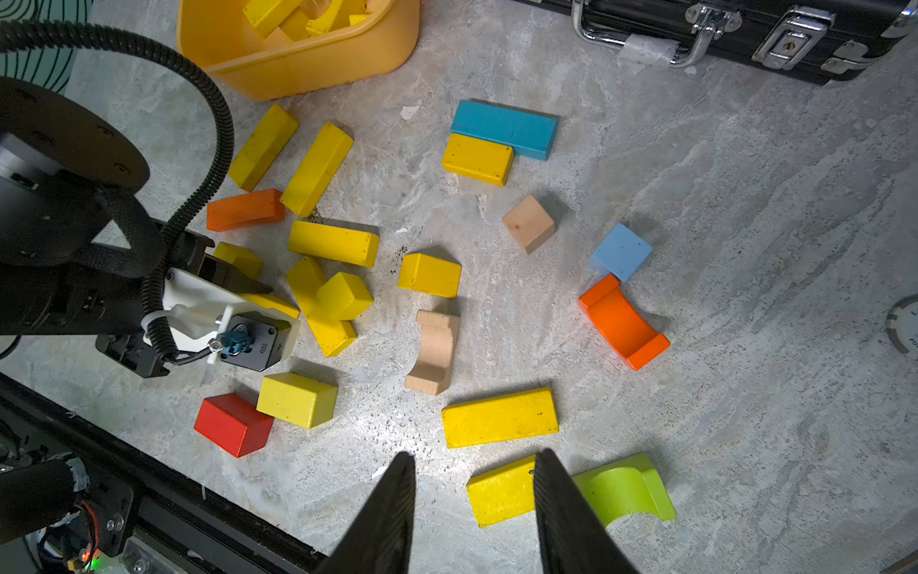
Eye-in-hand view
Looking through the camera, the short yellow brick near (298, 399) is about 27.9 cm away.
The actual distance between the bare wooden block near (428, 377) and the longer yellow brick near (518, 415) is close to 7.6 cm.
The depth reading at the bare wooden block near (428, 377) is 26.1 cm.
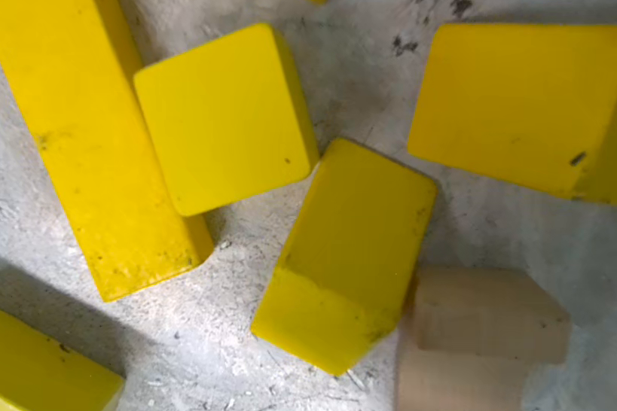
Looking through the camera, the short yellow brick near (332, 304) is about 10.9 cm away.
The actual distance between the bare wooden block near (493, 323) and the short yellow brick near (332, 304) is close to 3.2 cm.
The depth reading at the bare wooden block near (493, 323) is 10.2 cm.
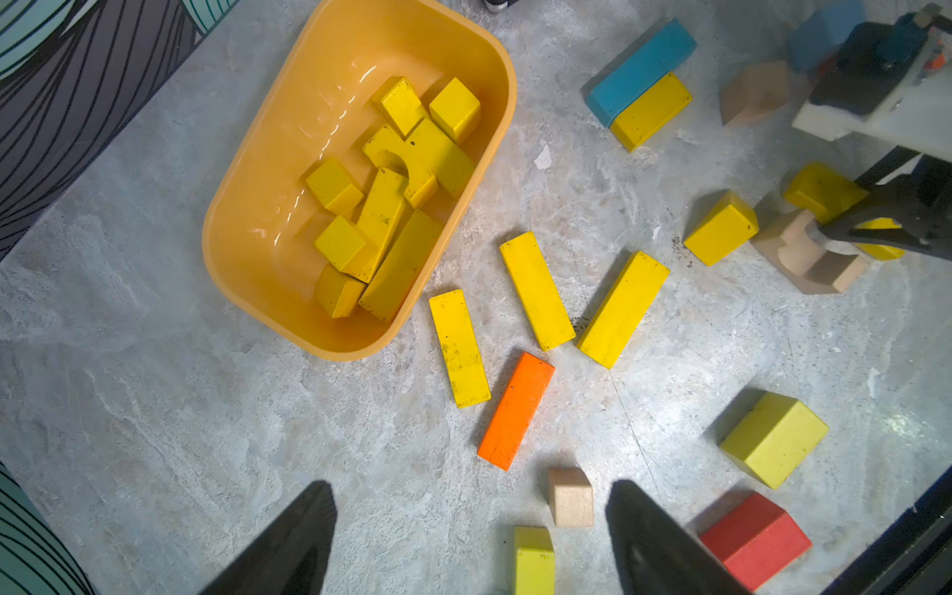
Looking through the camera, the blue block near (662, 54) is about 27.5 cm away.
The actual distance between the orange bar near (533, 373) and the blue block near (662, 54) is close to 26.8 cm.
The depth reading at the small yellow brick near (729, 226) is 25.9 cm.
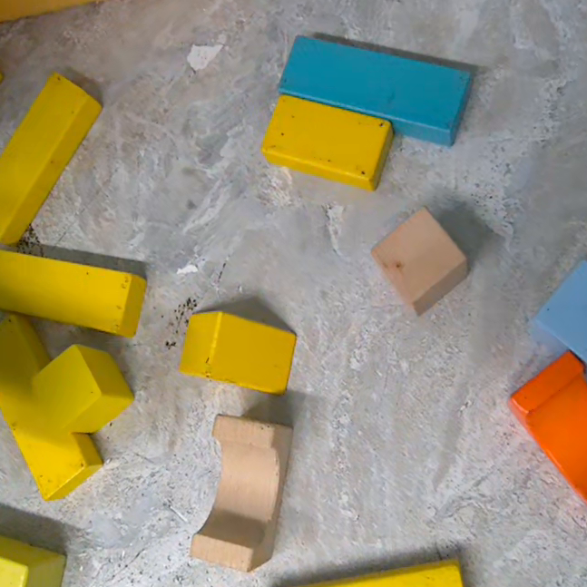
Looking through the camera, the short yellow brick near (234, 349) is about 28.6 cm away.
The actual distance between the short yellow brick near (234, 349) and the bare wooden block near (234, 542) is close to 8.1 cm.
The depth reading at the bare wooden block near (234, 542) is 26.9 cm.
